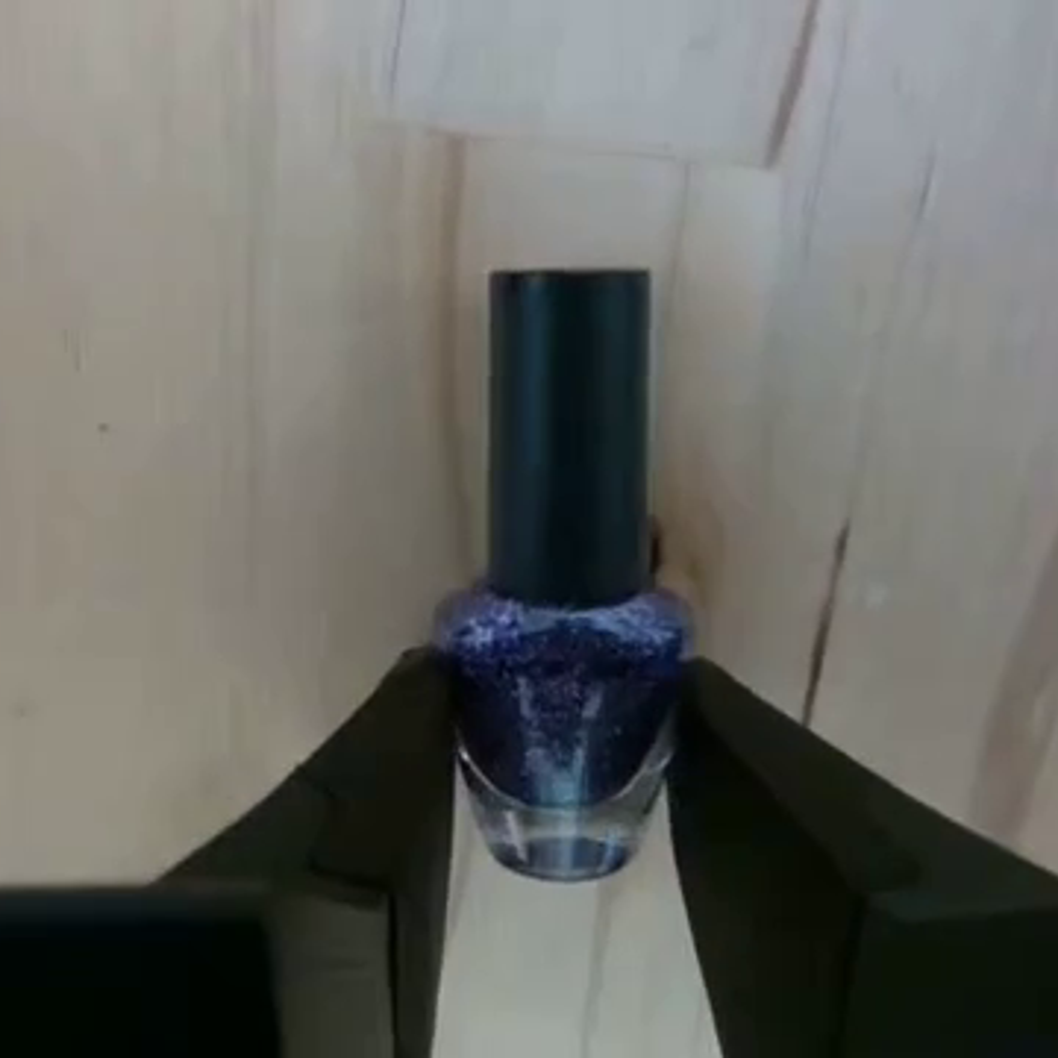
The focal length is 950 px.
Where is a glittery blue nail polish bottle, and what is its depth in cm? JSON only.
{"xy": [565, 642], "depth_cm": 9.1}
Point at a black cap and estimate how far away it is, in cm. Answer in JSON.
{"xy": [565, 312], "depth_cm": 8.6}
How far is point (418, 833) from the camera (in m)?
0.07
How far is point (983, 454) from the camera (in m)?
0.11
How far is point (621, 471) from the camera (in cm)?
9.0
